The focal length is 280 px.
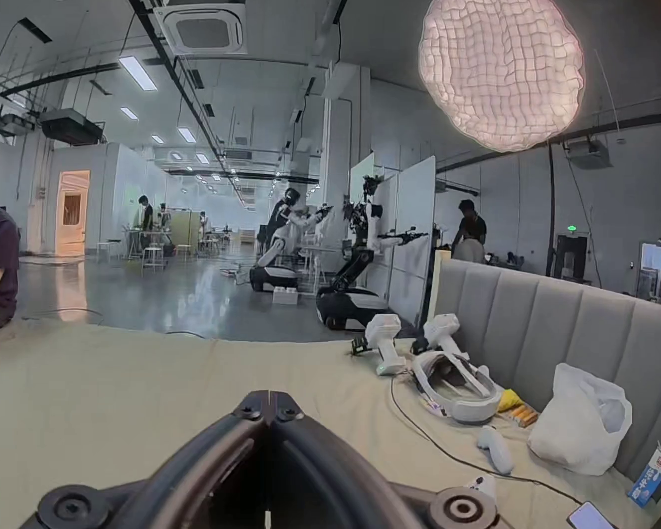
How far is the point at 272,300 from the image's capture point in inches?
143.27

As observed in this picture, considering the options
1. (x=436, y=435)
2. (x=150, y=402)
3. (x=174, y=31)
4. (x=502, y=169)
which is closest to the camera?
(x=150, y=402)

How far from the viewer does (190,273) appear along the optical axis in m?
4.733

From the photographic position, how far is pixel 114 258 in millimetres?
5024

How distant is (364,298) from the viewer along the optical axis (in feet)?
9.033

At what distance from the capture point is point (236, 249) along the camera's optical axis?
6.370 m

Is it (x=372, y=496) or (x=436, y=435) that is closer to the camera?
(x=372, y=496)

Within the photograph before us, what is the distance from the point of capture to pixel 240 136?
277.65 inches

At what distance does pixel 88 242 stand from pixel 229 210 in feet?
11.988

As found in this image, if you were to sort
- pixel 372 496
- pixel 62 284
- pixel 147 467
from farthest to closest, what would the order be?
pixel 62 284, pixel 147 467, pixel 372 496

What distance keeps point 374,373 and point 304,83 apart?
6.686m

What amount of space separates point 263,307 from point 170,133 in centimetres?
598.3

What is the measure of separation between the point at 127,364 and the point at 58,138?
7.457m

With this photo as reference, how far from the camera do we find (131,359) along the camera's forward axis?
65.1 cm

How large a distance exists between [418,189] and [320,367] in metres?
2.616

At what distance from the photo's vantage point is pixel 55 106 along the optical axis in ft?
12.265

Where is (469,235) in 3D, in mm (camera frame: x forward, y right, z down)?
(3332, 1760, -355)

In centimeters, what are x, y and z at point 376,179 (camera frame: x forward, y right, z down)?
(282.7, 49.5, -86.7)

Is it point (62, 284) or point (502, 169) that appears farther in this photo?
point (502, 169)

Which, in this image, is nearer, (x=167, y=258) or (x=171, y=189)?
(x=167, y=258)

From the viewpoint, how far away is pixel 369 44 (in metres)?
4.463

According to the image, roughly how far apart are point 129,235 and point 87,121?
121.05 inches

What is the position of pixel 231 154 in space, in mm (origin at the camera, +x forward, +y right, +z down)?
(6937, -2562, -3017)
